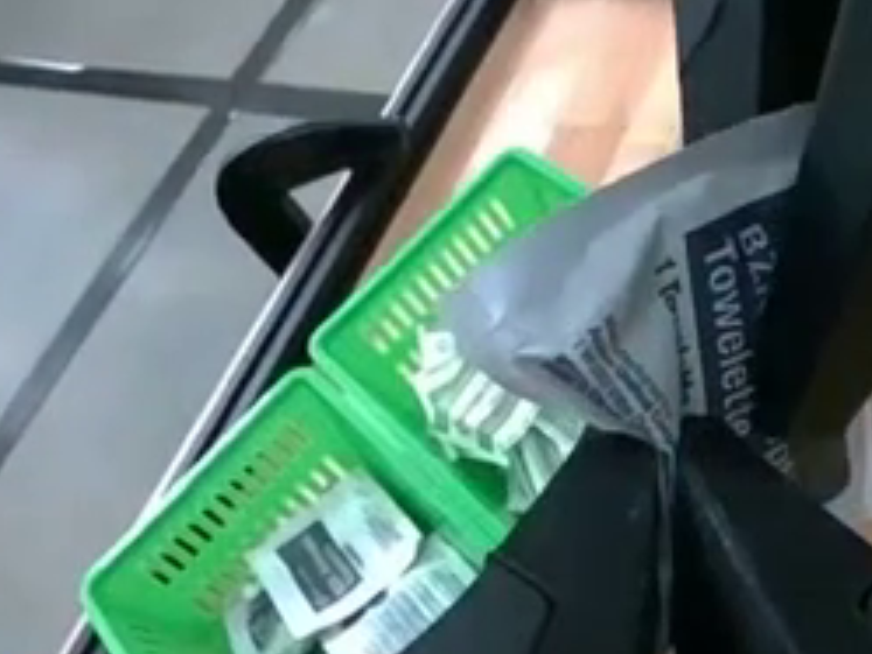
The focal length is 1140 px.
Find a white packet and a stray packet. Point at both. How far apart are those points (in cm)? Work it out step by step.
White packet: pixel (271, 652), depth ≈ 40.5 cm
Stray packet: pixel (334, 557), depth ≈ 40.7 cm
Offset across the image ≈ 4.1 cm
Depth offset = 40.7 − 40.5 = 0.2 cm
Total distance = √(offset across the image² + depth offset²) = √(4.1² + 0.2²) = 4.1 cm
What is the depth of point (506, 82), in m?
0.553
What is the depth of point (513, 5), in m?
0.583
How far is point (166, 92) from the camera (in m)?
2.256
